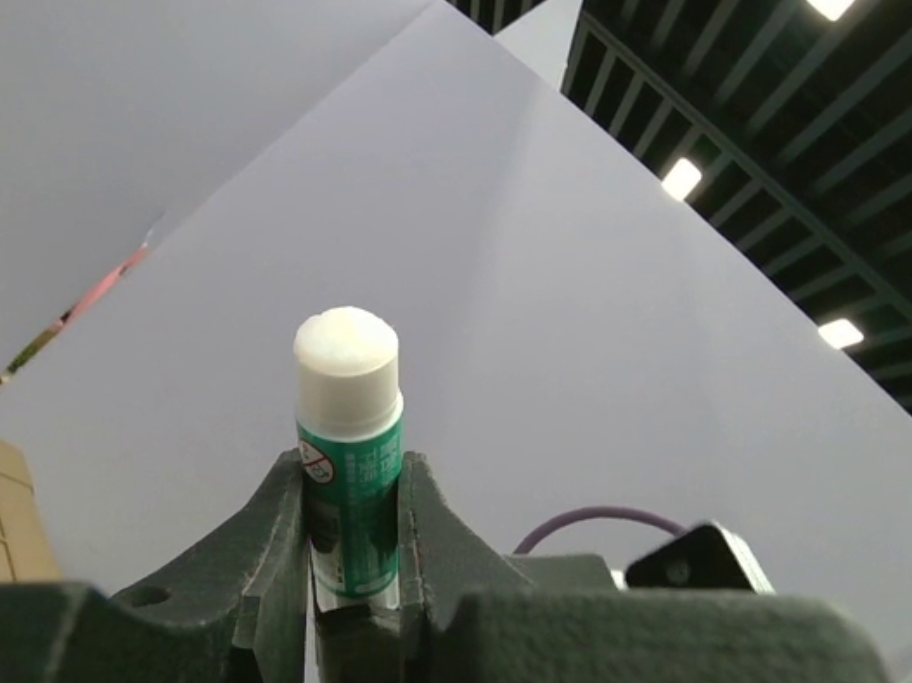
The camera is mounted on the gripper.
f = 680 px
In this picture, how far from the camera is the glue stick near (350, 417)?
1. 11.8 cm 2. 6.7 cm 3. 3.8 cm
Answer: 1
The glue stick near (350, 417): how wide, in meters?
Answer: 0.019 m
